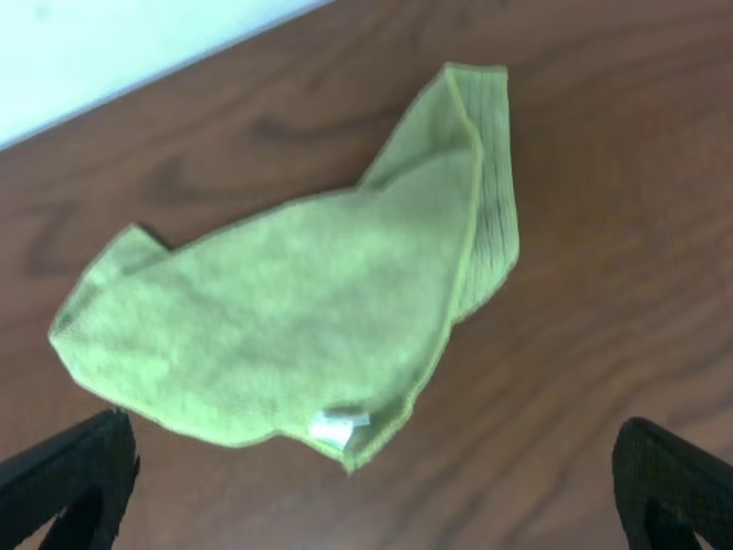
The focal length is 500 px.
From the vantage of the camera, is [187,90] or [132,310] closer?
[132,310]

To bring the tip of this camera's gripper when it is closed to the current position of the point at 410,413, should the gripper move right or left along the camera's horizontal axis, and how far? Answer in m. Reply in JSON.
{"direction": "right", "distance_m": 0.023}

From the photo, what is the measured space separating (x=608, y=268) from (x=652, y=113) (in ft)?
0.32

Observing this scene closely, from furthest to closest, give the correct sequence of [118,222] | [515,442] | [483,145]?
[118,222], [483,145], [515,442]

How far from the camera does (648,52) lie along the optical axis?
296 mm

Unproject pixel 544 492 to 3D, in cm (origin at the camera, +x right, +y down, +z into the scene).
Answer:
(9.0, 11.0, 24.8)

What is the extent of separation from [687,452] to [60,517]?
0.10 meters

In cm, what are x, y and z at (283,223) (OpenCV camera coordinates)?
(-4.8, -2.9, 28.6)

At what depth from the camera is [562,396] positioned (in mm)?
258

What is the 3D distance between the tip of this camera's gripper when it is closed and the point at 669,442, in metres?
0.05

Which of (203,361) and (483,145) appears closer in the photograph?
(203,361)

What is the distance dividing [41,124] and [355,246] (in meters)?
0.24

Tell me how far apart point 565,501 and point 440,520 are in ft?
0.21

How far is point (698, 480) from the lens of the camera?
7.1 cm

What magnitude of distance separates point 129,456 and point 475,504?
0.20 m

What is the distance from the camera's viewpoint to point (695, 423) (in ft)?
0.81

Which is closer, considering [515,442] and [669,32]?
[515,442]

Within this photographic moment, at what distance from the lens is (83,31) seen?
29.9 cm

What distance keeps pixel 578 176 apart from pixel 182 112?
0.820 ft

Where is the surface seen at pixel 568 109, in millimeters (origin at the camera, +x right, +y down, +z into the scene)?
(121, -99, 293)

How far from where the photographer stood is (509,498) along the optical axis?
25.0 cm

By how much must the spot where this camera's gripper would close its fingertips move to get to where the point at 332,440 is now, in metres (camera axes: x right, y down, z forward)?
(-0.018, 0.050, 0.156)

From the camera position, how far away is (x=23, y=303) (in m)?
0.30

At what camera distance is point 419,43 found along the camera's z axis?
315 millimetres

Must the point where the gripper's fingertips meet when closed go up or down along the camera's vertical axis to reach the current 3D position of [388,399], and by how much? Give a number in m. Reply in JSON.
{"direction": "down", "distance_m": 0.029}

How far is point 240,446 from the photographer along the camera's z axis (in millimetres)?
270

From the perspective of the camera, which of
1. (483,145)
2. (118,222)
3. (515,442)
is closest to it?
(515,442)
